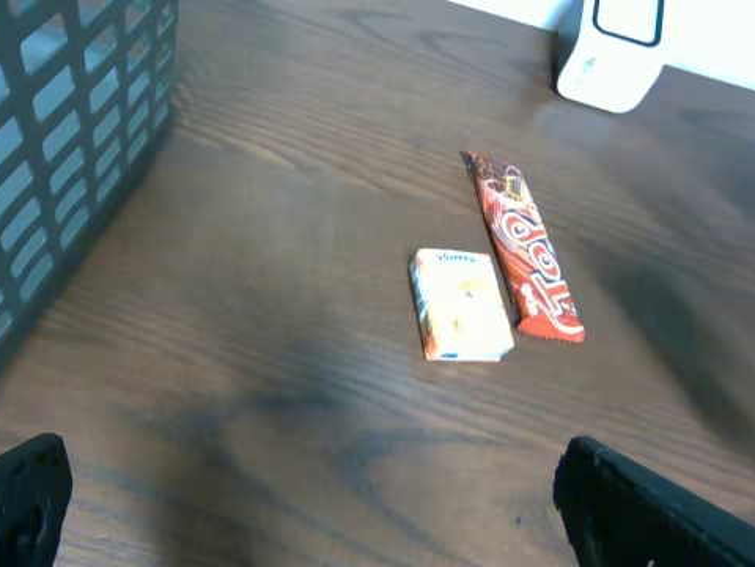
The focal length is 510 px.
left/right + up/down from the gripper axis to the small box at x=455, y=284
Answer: To line the gripper up with the small box at x=455, y=284 in its own frame, it should move 9.7 centimetres to the right and 7.7 centimetres down.
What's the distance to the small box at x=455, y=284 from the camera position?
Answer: I'd estimate 34.0 centimetres.
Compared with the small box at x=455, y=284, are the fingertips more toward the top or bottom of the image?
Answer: The fingertips are nearer the bottom of the image than the small box at x=455, y=284.
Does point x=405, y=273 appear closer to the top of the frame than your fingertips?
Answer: Yes.
